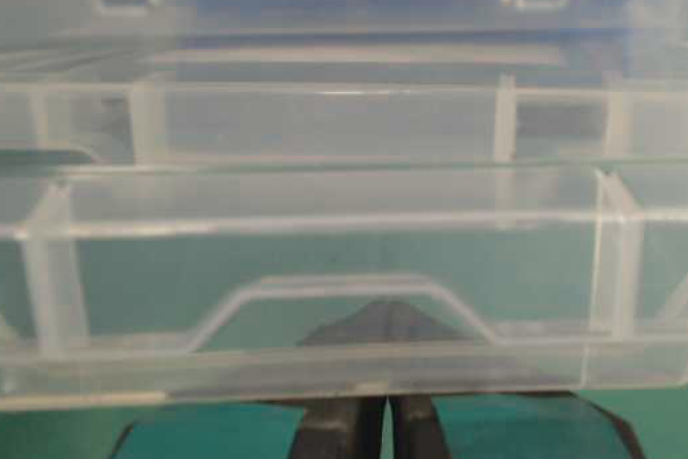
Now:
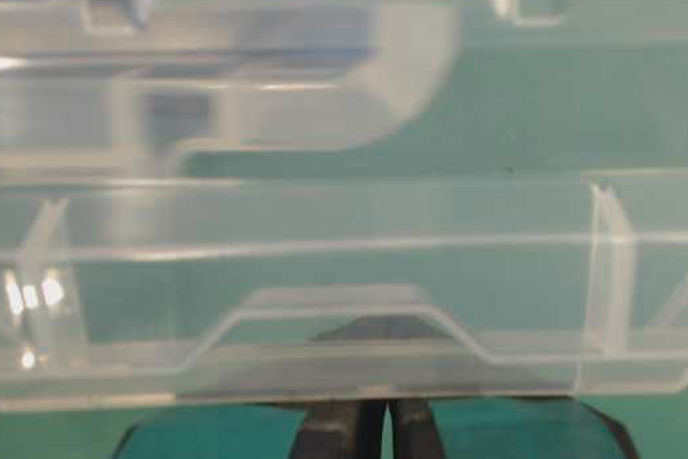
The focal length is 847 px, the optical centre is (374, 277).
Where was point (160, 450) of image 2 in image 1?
on the gripper
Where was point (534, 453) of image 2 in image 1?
on the gripper
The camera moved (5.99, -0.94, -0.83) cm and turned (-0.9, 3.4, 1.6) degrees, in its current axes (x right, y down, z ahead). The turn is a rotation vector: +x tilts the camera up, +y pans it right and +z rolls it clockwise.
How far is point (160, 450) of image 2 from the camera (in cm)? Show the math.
Same point in image 1: it moves with the camera, so can't triangulate
Estimated depth ≈ 8.0 cm
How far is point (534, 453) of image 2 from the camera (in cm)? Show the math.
Same point in image 1: it moves with the camera, so can't triangulate
Estimated depth ≈ 8.1 cm
